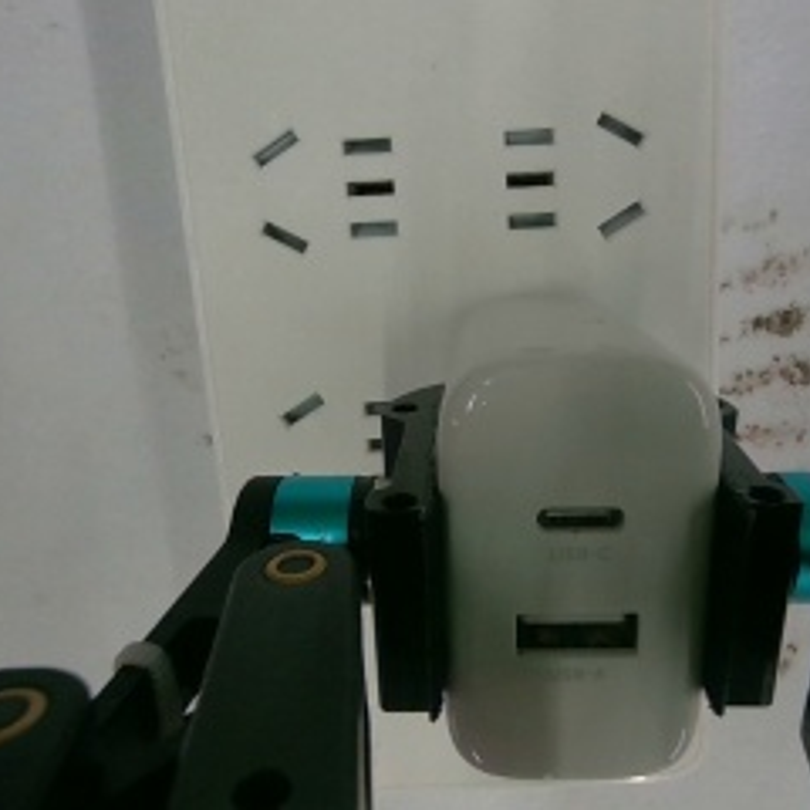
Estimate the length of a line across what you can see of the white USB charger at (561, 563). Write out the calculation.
Real span ≈ 3.0 cm
Opposite edges: (447, 563), (707, 563)
Span in the image = 707 - 447 = 260 px
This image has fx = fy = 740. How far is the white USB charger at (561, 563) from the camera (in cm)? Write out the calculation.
Depth = focal length × real span / span in the image = 740 × 3.0 / 260 = 8.5 cm
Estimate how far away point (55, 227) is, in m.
0.145
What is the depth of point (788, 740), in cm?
17.0
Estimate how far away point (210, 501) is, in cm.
15.7
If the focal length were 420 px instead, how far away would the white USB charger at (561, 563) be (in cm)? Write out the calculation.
Depth = focal length × real span / span in the image = 420 × 3.0 / 260 = 4.8 cm
